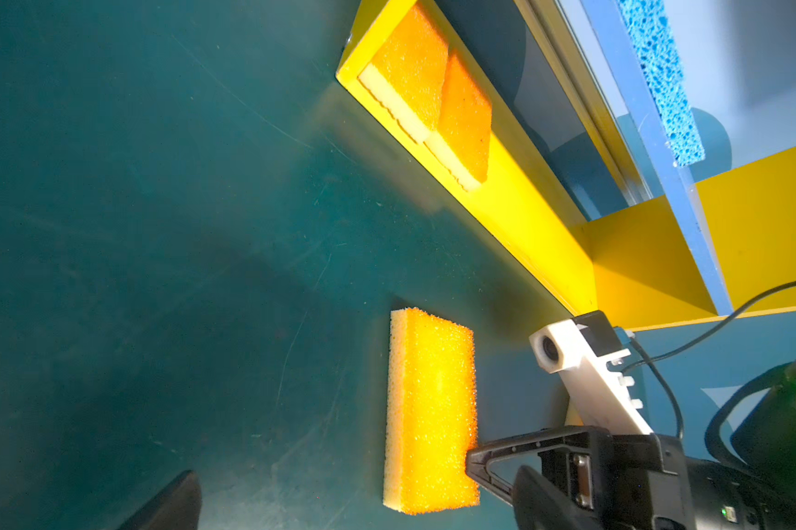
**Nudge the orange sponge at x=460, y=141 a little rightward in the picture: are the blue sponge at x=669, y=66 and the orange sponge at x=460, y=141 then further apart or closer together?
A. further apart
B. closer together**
B. closer together

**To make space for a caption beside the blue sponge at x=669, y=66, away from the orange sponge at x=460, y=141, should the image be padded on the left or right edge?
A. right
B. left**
A. right

